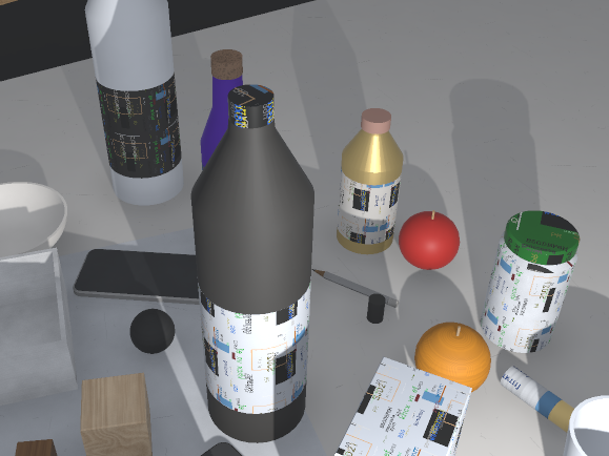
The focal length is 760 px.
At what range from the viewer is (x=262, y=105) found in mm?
480

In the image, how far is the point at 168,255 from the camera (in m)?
0.82

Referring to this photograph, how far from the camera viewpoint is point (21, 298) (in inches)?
30.20

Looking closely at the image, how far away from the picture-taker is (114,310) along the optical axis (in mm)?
768

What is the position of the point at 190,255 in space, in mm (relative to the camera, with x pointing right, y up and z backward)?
(-124, -30, -825)

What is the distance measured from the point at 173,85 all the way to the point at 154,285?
22.9 centimetres

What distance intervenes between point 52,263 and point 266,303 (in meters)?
0.31

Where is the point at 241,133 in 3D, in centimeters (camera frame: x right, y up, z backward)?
(-4.1, 6.1, -49.2)

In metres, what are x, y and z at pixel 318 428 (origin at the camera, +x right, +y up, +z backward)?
(0.012, -0.174, -0.665)

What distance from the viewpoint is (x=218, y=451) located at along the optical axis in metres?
0.63

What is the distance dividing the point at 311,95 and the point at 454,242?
416 mm

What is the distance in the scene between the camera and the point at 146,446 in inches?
24.38

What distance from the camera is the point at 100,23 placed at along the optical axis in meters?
0.77

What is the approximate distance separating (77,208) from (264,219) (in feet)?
1.53

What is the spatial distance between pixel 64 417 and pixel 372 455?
0.32m

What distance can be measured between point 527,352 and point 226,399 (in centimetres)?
29.7

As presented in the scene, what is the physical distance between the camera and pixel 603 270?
2.753 feet

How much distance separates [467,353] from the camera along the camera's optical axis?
66.2cm
